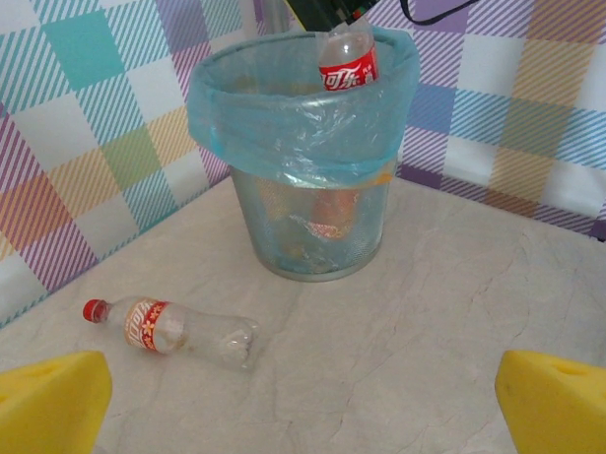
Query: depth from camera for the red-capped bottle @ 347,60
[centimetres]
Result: Approximately 37.5 centimetres.
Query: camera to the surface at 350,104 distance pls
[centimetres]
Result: Approximately 36.9 centimetres.
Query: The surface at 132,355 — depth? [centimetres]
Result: Approximately 49.7 centimetres.
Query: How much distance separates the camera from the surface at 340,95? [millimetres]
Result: Approximately 365 millimetres.
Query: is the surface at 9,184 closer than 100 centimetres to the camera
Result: Yes.
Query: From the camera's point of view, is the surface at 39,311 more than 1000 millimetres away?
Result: No.
